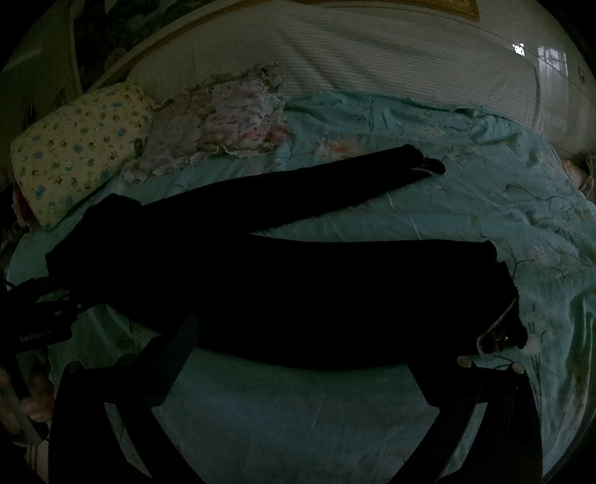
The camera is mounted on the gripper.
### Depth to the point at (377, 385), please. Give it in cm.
12.3 cm

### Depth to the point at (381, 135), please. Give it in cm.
41.6 cm

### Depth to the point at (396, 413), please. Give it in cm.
10.5 cm

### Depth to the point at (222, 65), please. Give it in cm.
45.9 cm

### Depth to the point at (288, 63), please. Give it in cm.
45.0 cm

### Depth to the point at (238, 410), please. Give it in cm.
12.3 cm

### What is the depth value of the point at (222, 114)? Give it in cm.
45.6 cm

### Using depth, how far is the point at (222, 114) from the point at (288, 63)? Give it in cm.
22.1 cm

